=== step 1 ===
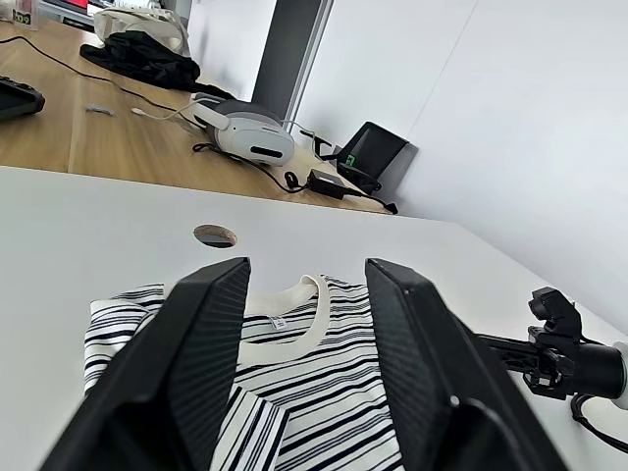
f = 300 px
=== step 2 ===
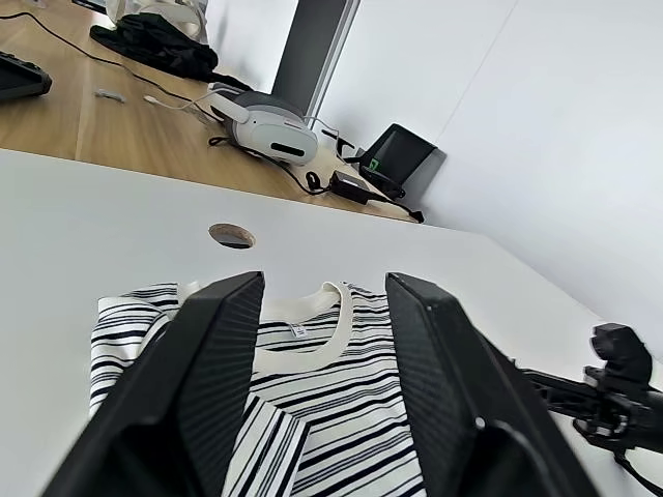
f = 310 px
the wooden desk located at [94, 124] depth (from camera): 0.463 m
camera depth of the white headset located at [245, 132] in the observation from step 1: 0.612 m
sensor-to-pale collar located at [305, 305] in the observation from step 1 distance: 0.307 m
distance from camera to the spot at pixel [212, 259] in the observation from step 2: 0.308 m
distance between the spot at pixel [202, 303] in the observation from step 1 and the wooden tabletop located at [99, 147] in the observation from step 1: 0.539 m
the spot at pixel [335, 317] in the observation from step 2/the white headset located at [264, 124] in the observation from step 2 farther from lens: The white headset located at [264, 124] in the observation from step 2
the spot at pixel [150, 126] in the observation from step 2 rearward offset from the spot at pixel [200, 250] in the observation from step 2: 0.231 m
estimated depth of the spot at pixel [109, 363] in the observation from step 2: 0.174 m
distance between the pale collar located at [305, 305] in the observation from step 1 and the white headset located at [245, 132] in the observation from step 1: 0.449 m
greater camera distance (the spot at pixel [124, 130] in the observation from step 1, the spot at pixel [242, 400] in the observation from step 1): The spot at pixel [124, 130] in the observation from step 1
